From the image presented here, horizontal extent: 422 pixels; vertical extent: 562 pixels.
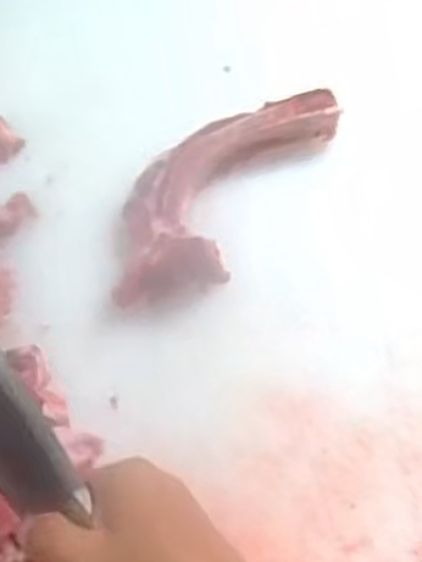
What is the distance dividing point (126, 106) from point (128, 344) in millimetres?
215

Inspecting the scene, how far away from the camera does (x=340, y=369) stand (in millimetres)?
636

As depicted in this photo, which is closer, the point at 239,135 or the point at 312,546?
the point at 312,546

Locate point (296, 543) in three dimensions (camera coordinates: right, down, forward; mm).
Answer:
(55, 169, 577)

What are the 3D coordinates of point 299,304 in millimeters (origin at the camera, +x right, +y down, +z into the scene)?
(64, 18, 664)

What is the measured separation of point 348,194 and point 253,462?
0.226 meters

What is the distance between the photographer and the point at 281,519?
0.585 metres

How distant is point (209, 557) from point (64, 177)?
392 mm

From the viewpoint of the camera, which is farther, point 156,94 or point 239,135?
point 156,94

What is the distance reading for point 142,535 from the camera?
1.392ft

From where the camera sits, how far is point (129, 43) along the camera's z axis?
0.790 metres

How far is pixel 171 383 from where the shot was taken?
0.640m

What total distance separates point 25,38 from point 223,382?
351 millimetres

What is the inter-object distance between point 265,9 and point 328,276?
0.249 metres

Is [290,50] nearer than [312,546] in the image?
No

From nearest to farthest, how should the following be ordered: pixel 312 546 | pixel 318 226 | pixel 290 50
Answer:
pixel 312 546
pixel 318 226
pixel 290 50

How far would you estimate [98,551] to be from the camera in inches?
16.53

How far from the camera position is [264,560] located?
1.882 ft

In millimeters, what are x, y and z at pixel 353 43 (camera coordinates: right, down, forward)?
(113, -186, 758)

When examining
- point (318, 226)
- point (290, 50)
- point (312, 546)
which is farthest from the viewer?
point (290, 50)

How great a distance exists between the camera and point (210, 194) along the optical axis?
692 millimetres

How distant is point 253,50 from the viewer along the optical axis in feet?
2.541

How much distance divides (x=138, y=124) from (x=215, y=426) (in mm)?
269
